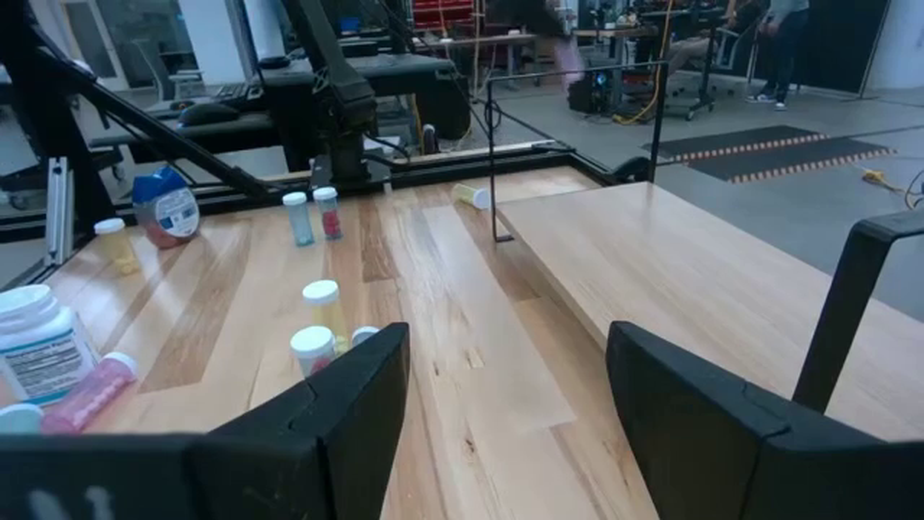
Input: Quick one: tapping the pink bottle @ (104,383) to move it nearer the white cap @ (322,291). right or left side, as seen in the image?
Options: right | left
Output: left
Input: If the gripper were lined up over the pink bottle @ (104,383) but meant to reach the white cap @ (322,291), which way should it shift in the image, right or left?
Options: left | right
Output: right
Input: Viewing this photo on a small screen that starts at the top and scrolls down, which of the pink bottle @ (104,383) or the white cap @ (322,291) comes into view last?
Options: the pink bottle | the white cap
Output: the pink bottle
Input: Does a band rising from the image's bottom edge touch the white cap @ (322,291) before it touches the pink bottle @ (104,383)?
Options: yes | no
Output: no
